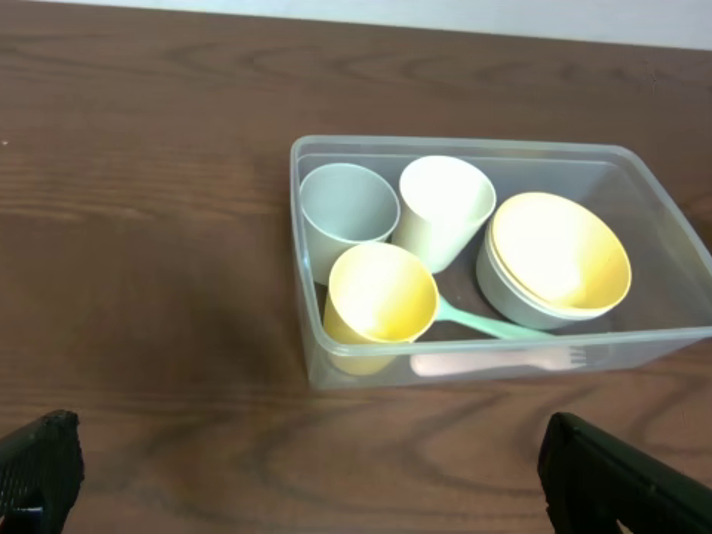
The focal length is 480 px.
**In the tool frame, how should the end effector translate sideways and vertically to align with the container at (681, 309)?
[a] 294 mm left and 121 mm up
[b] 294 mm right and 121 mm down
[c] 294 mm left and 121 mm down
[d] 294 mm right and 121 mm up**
[b] 294 mm right and 121 mm down

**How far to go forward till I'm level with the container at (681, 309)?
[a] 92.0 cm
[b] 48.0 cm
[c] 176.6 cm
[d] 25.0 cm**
[d] 25.0 cm

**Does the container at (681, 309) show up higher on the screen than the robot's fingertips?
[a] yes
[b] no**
[a] yes

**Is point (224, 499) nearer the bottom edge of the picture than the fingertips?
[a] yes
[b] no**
[a] yes

